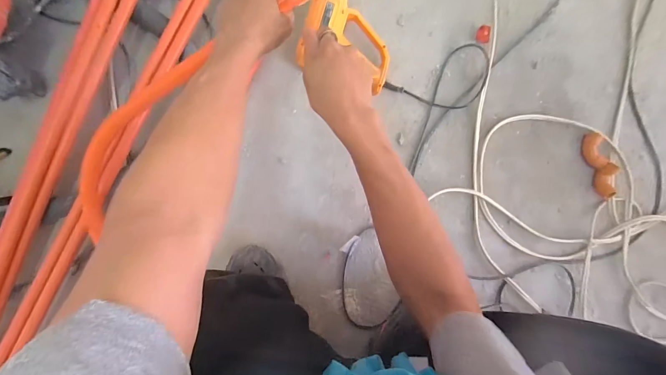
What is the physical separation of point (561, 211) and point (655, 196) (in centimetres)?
26.6

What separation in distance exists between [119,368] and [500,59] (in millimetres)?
832

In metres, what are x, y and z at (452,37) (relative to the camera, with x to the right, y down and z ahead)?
(0.274, -0.344, 0.682)

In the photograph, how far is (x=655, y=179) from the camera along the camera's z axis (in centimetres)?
73.2

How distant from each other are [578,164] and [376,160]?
64.4 centimetres

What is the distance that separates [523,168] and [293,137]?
1.752 ft

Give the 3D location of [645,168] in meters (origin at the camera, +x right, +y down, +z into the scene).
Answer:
(0.774, -0.046, 0.734)

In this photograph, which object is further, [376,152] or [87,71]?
[87,71]

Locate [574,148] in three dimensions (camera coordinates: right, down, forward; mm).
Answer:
(575, -92, 705)

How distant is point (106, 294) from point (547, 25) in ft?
3.131

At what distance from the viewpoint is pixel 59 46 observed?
0.590 metres

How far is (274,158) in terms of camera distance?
2.032ft

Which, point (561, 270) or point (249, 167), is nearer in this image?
point (249, 167)

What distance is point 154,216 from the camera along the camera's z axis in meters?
0.206

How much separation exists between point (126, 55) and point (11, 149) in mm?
293

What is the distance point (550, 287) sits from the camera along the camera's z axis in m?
0.703

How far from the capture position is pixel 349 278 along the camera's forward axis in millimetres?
645

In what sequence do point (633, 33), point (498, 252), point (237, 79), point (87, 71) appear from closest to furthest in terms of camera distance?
point (237, 79) < point (87, 71) < point (498, 252) < point (633, 33)

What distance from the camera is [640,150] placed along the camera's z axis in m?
0.735

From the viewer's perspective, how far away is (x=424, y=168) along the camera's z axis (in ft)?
2.200

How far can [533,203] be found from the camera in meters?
0.707

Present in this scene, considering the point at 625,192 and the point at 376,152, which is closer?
the point at 376,152

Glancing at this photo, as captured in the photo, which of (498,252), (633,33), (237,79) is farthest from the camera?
(633,33)
